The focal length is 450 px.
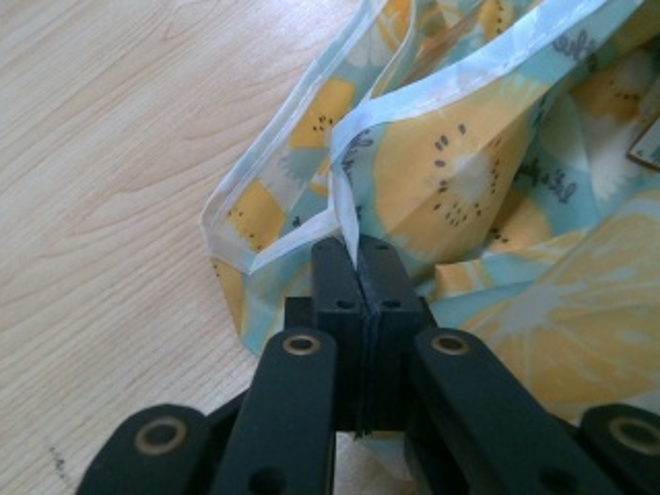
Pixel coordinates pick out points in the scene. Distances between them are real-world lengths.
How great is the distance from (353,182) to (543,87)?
0.189 ft

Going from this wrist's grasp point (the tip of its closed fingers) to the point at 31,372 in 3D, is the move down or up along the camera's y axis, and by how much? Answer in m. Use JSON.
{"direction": "down", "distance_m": 0.032}

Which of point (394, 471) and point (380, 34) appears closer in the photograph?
point (394, 471)

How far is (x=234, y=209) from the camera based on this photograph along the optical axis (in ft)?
0.454

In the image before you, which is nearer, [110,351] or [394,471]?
[394,471]

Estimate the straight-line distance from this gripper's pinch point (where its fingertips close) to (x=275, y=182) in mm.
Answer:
44

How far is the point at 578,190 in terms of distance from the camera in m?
0.127

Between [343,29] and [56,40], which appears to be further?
[56,40]

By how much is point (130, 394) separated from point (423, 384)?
0.317 feet

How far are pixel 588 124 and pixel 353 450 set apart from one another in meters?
0.120

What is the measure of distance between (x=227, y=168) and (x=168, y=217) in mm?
27

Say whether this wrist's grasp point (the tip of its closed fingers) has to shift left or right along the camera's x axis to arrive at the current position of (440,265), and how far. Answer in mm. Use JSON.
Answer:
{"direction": "right", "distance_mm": 24}

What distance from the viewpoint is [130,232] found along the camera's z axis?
151 mm

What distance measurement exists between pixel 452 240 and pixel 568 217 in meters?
0.034

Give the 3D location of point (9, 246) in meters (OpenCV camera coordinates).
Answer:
(-0.116, 0.000, 0.155)

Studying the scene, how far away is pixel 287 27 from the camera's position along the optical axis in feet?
0.586

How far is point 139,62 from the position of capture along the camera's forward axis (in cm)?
18.3

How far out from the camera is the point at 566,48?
11.8 centimetres

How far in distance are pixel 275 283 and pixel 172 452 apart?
66 mm

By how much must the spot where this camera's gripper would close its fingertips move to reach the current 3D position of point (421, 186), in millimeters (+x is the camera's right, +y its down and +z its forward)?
(21, -24, 6)

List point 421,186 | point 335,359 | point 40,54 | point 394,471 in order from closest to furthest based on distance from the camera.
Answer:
point 335,359 → point 394,471 → point 421,186 → point 40,54

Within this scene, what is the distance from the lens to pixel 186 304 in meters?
0.138

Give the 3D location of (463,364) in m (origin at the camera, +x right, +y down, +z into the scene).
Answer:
(0.020, 0.017, 0.068)

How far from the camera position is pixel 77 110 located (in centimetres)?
17.7

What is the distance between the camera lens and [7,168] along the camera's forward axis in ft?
0.557

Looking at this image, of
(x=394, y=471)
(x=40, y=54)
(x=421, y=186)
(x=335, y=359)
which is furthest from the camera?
(x=40, y=54)

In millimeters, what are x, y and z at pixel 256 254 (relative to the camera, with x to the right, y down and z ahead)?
(-21, 2, 127)
